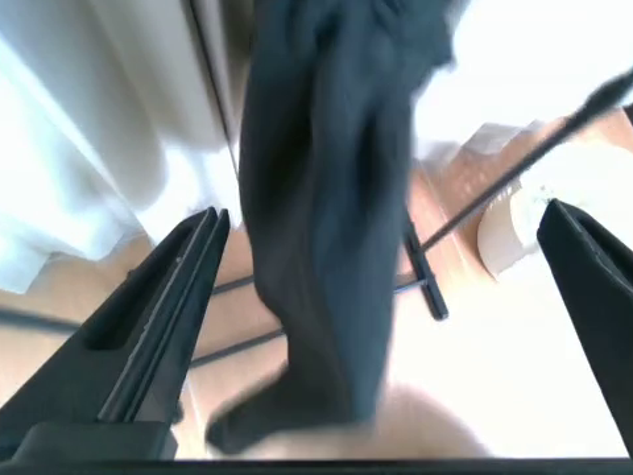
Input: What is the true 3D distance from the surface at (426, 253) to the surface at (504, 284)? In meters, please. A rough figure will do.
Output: ~0.25 meters
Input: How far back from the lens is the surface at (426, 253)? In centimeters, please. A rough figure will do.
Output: ~131 centimeters
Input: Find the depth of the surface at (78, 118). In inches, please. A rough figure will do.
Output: ~25 inches
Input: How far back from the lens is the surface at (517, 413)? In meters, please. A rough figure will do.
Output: ~1.16 meters
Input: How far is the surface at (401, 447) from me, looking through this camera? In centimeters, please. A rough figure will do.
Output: ~112 centimeters
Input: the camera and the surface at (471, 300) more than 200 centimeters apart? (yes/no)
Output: no
